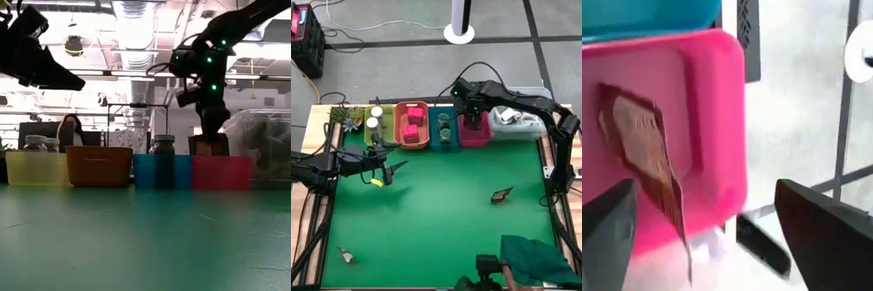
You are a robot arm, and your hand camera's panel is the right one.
The real-world distance between the surface at (829, 24) and the surface at (595, 164) is approximately 1.5m.
Looking through the camera, the surface at (847, 141) is about 1.7m away.
The distance between the lens and the surface at (829, 24) is 1.4m.
Comparing the surface at (595, 164) and the surface at (826, 146), the smaller distance from the camera belongs to the surface at (595, 164).
The nearer to the camera, of the surface at (841, 140) and the surface at (810, 23), is the surface at (810, 23).
A straight line from the surface at (810, 23) to the surface at (847, 141) would be 0.7m long.
